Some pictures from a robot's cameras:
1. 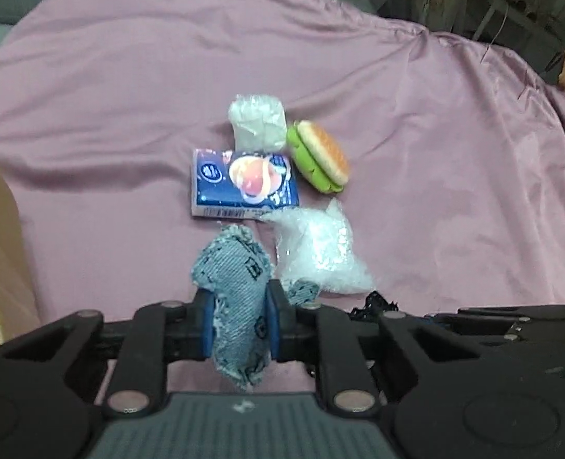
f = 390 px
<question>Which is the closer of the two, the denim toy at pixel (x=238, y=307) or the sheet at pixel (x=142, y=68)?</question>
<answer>the denim toy</answer>
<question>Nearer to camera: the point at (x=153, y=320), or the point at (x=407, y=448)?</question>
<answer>the point at (x=407, y=448)</answer>
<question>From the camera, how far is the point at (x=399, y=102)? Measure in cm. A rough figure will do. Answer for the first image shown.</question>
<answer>around 40 cm</answer>
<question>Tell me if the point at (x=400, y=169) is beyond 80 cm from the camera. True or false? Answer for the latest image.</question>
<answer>false</answer>
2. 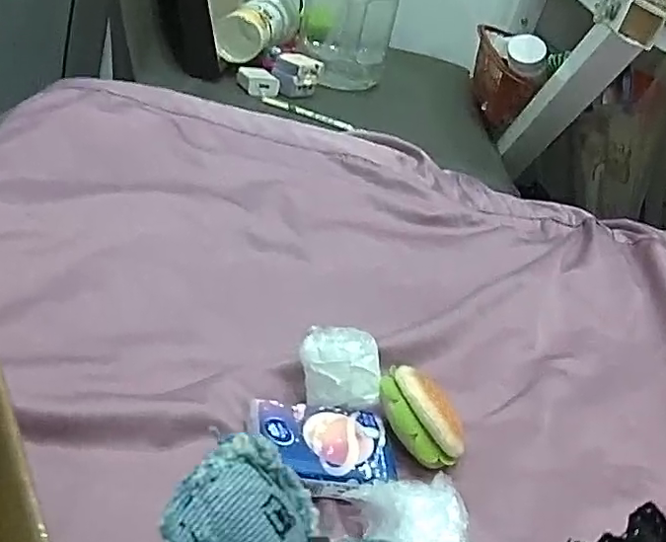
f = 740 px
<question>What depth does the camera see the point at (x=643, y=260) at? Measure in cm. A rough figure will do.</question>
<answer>around 66 cm</answer>
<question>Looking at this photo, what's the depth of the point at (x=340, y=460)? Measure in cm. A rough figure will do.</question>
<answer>around 36 cm</answer>
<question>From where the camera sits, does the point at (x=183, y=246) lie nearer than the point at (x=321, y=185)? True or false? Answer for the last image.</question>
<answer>true</answer>
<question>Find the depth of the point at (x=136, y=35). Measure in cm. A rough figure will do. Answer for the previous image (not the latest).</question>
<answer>around 34 cm</answer>
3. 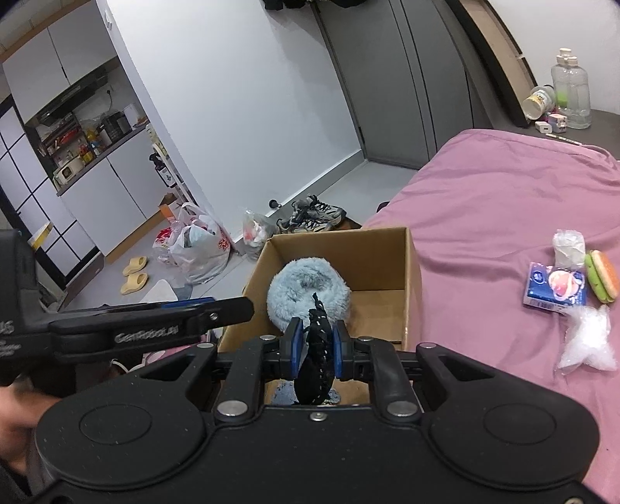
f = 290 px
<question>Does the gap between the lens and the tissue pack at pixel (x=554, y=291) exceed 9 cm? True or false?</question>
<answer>true</answer>
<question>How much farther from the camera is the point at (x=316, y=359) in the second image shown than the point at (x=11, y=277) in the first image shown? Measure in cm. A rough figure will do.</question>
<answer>25 cm</answer>
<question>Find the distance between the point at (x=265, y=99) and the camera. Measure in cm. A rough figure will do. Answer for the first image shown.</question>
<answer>around 28 cm</answer>
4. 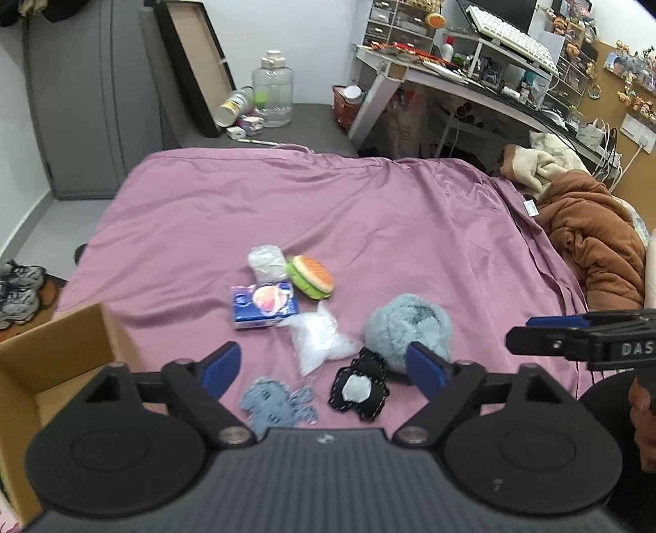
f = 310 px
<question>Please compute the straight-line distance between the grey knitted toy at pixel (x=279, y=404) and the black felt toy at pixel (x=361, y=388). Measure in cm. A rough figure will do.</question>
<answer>around 8 cm</answer>
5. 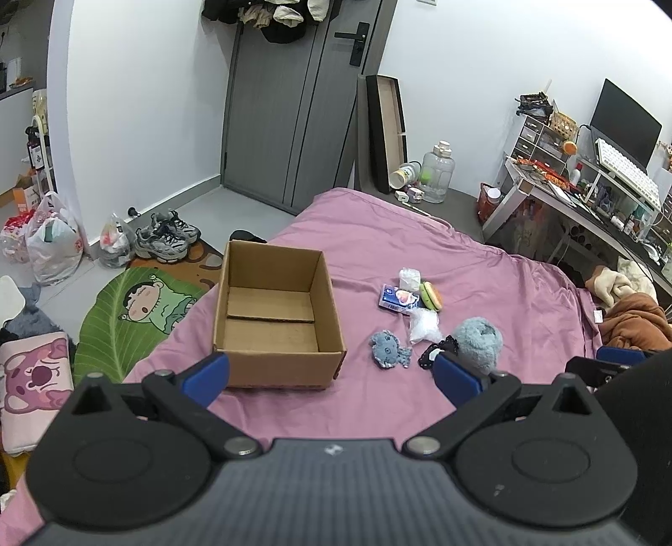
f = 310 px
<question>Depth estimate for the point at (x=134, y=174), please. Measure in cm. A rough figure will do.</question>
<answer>around 115 cm</answer>
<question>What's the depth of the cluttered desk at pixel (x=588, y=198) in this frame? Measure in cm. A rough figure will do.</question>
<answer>around 81 cm</answer>
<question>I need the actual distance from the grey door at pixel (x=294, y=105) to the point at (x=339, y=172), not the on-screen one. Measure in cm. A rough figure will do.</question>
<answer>around 41 cm</answer>
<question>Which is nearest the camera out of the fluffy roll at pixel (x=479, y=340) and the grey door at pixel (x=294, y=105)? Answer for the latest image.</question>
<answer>the fluffy roll</answer>
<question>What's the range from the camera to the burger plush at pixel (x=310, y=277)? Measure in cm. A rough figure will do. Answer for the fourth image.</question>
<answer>around 35 cm</answer>
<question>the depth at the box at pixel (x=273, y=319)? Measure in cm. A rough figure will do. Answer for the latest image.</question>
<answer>around 50 cm</answer>
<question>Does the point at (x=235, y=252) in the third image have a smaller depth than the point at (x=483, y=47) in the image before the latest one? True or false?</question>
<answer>false</answer>
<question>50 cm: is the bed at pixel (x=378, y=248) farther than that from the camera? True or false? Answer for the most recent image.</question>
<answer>true</answer>
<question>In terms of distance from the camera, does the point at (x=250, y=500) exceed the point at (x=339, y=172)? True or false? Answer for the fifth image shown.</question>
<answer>false</answer>
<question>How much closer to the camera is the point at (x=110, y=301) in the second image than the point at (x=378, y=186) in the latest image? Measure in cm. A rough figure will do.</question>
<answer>63 cm</answer>
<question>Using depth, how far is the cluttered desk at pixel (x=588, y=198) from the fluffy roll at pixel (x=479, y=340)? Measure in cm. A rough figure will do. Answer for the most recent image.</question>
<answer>around 87 cm</answer>
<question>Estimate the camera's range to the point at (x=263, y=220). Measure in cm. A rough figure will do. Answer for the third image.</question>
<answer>around 123 cm</answer>
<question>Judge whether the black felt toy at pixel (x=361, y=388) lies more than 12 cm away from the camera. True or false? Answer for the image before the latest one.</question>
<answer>true</answer>
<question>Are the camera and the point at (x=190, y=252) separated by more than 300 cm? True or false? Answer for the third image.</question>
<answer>false</answer>
